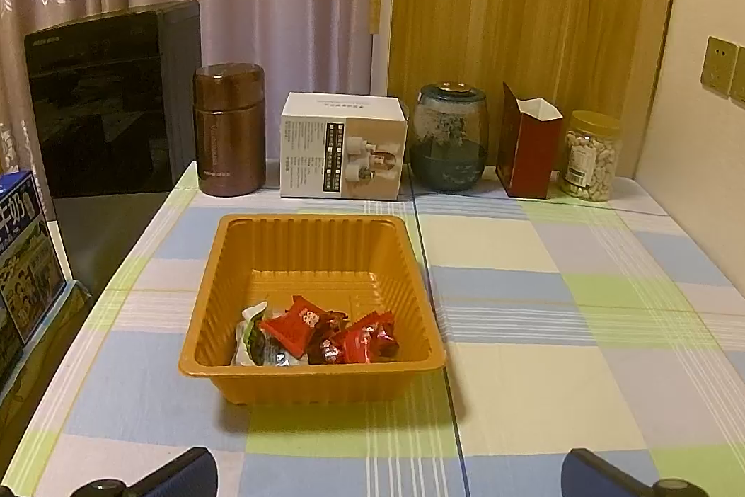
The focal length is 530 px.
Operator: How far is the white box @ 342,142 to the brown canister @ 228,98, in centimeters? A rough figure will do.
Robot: 18
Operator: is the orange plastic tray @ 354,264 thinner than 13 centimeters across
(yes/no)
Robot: no
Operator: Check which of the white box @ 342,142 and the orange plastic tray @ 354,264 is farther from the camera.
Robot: white box
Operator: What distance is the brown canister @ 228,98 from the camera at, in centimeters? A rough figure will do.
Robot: 69
